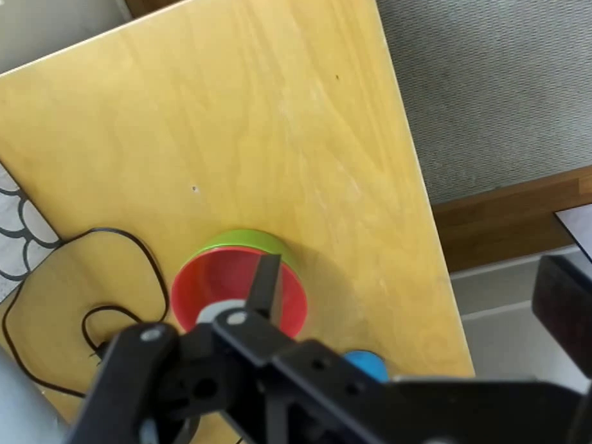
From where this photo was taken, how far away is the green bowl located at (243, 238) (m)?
0.415 m.
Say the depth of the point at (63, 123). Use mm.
402 mm.
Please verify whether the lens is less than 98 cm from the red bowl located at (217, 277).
Yes.
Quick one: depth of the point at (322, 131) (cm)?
39.0 cm.
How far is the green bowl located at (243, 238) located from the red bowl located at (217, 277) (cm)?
6.7 cm.
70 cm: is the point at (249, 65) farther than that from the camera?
No.
